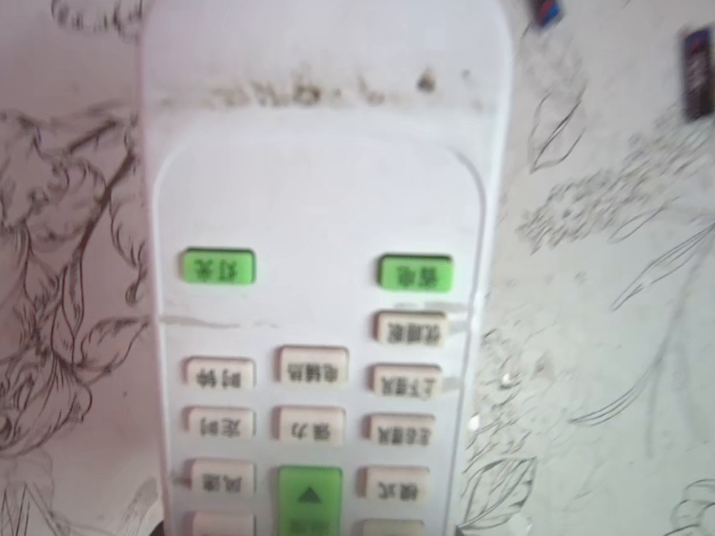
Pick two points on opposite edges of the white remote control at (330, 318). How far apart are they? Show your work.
True size ≈ 5.1 cm
Edge pixels: (155, 318), (480, 318)
Size in pixels = 480 - 155 = 325 px
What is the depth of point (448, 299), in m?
0.064
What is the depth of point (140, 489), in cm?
17.6
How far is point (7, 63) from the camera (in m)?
0.172
